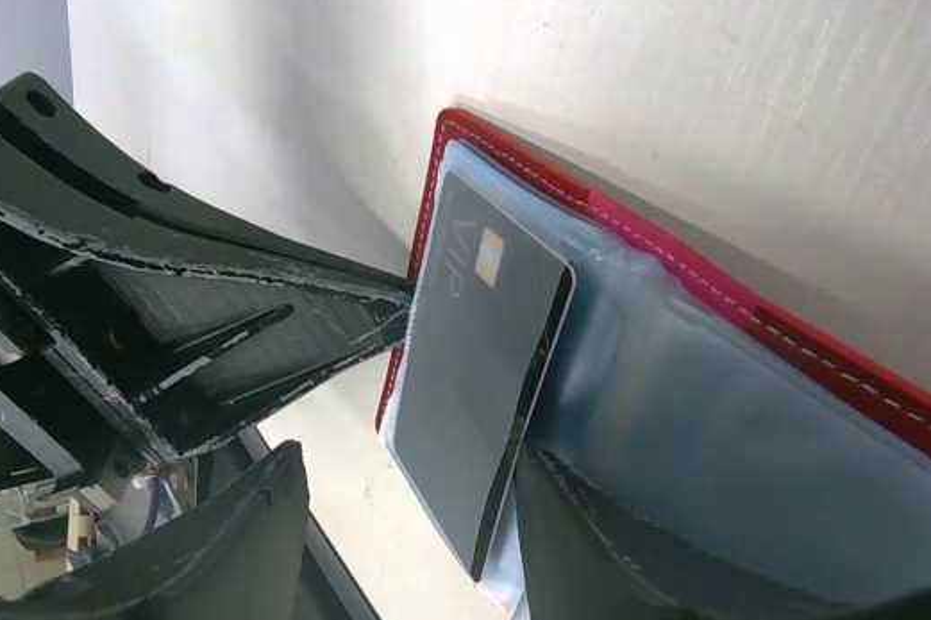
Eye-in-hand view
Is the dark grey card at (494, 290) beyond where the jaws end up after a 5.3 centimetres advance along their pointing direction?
No
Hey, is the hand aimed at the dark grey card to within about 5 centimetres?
Yes
